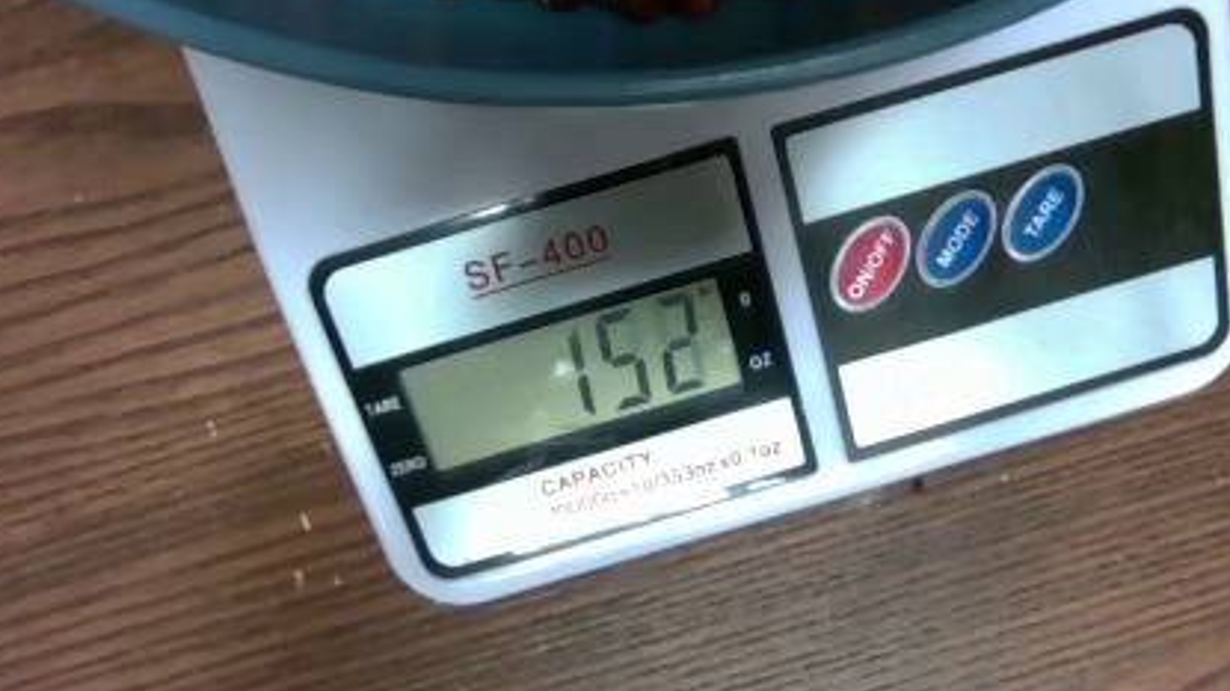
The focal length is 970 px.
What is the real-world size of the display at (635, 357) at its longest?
52 mm.
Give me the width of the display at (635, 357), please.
17 mm.
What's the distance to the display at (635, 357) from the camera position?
155 mm.
